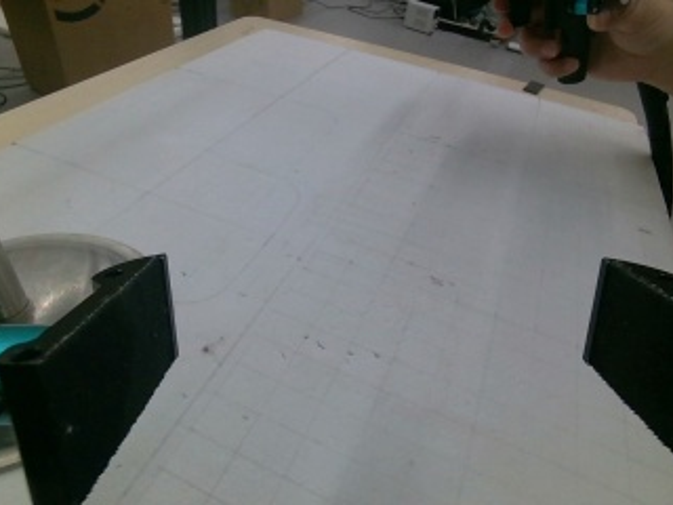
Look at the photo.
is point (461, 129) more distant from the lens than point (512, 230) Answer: yes
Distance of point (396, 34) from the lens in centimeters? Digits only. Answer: 294.6
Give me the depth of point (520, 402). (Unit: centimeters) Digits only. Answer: 23.3
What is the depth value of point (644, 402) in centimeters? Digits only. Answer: 7.3
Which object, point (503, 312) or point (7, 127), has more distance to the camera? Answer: point (7, 127)
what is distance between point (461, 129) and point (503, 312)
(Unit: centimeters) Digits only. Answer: 25.0
